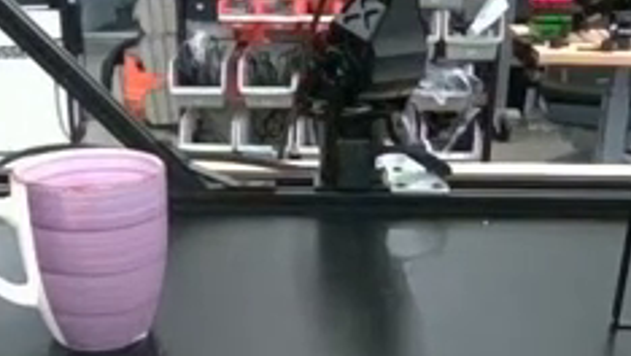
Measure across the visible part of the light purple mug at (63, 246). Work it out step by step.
True size ≈ 11.2 cm
Edges: (63, 152), (63, 343)
Size in pixels = 343 - 152 = 191 px
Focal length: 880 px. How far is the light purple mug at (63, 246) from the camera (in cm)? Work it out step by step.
Depth = focal length · true size / size in pixels = 880 · 11.2 / 191 = 51.6 cm
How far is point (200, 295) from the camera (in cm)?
59.3
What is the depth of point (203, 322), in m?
0.551
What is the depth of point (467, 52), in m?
2.290
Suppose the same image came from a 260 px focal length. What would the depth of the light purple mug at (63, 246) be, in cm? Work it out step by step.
Depth = focal length · true size / size in pixels = 260 · 11.2 / 191 = 15.2 cm
